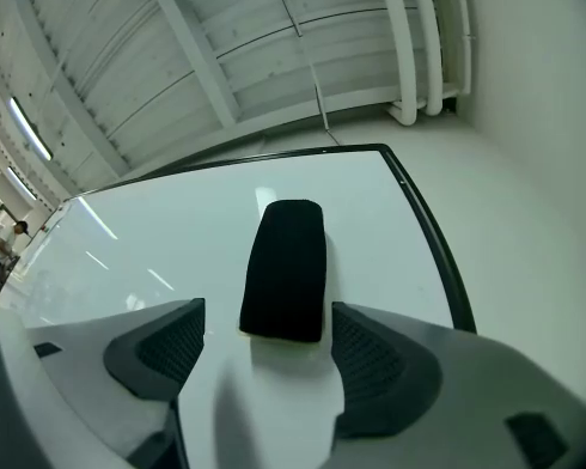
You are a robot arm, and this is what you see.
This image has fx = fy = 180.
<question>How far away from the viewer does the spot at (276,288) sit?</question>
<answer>The depth is 12.0 cm.</answer>
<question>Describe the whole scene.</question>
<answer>A black oblong eraser is against a large whiteboard with a dark frame, between the two open fingers of a gripper. Above are a pale ceiling with beams, pipes and lights, and a plain wall is on the right. A person is partly visible at the far left edge.</answer>
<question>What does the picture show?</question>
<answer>A gripper with its fingers on either side of a black eraser on a whiteboard.</answer>
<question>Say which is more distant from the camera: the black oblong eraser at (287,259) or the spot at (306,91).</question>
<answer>The more distant is the spot at (306,91).</answer>
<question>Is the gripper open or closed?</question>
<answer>Open</answer>
